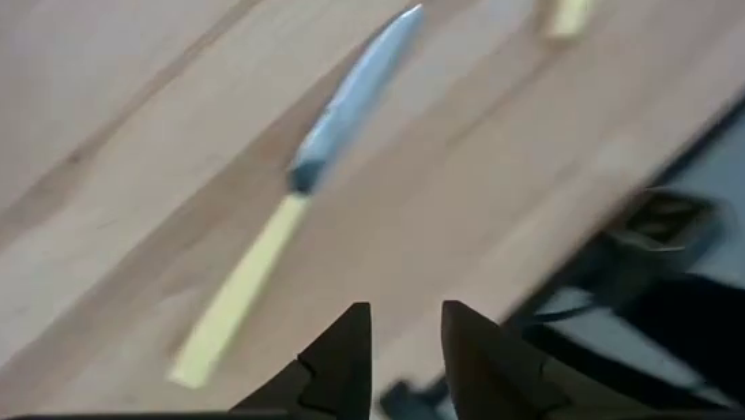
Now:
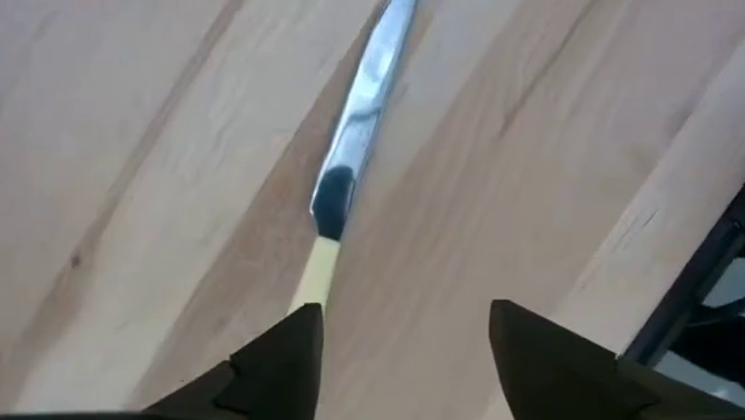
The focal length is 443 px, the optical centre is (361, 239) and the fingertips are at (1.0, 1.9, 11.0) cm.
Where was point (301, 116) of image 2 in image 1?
[301, 92]
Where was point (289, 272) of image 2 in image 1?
[260, 213]
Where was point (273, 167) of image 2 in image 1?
[268, 125]
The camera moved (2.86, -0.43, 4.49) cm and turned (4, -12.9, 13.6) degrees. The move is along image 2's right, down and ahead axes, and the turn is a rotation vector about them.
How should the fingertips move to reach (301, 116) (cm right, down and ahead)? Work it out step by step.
Match in image 1: (301, 92)
Lens distortion: small
Corrected for the turn = (301, 92) rotated by (-4, 12.9, -13.6) degrees = (372, 133)
Disparity in x = 372 - 301 = 71 px
Pixels from centre = 372 - 361 = 11 px
Depth = (focal length * move right - pixels from centre * move ahead) / disparity = (443 * 2.86 - 11 * 4.49) / 71 = (1266.98 - 49.39) / 71 = 1217.59 / 71 = 17.1 cm
Right of the camera = (x - centre x) * depth / focal length = (301 - 361) * 17.1 / 443 = -2.3 cm
Down from the camera = (y - centre y) * depth / focal length = (116 - 239) * 17.1 / 443 = -4.7 cm
Offset = (right, down, depth) - fingertips = (-2.3, -4.7, 17.1) - (1.0, 1.9, 11.0) = (-3.3, -6.6, 6.1) cm
Would the fingertips close on that exact spot? no
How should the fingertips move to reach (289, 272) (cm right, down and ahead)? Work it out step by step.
Match in image 1: (260, 213)
Lens distortion: small
Corrected for the turn = (260, 213) rotated by (-4, 12.9, -13.6) degrees = (361, 256)
Disparity in x = 361 - 289 = 72 px
Pixels from centre = 361 - 361 = 0 px
Depth = (focal length * move right - pixels from centre * move ahead) / disparity = (443 * 2.86 - 0 * 4.49) / 72 = (1266.98 - 0) / 72 = 1266.98 / 72 = 17.6 cm
Right of the camera = (x - centre x) * depth / focal length = (289 - 361) * 17.6 / 443 = -2.9 cm
Down from the camera = (y - centre y) * depth / focal length = (272 - 239) * 17.6 / 443 = 1.3 cm
Offset = (right, down, depth) - fingertips = (-2.9, 1.3, 17.6) - (1.0, 1.9, 11.0) = (-3.9, -0.6, 6.6) cm
Would the fingertips close on that exact spot? no
